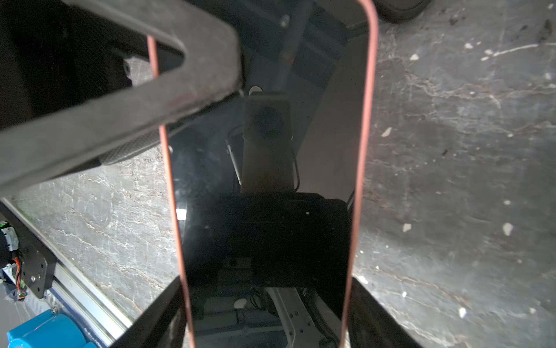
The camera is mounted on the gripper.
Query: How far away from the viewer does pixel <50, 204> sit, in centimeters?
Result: The camera is 27.9 cm from pixel <50, 204>.
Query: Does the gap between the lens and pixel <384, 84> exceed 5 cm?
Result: Yes.
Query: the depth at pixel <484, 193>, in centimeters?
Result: I'd say 11.8 cm.
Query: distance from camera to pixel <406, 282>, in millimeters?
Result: Maybe 136 mm.
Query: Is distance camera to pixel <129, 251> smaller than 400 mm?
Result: Yes.
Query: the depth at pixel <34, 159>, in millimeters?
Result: The depth is 44 mm.
